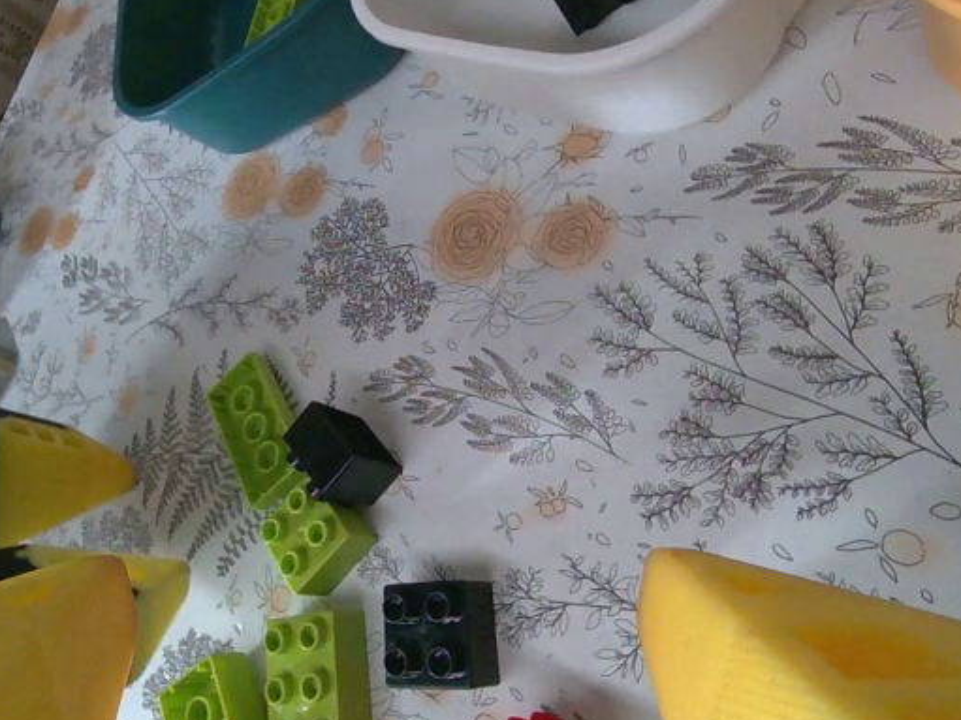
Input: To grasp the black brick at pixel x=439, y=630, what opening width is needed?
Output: 3.6 cm
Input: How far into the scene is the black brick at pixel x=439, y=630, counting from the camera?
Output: 22.9 cm
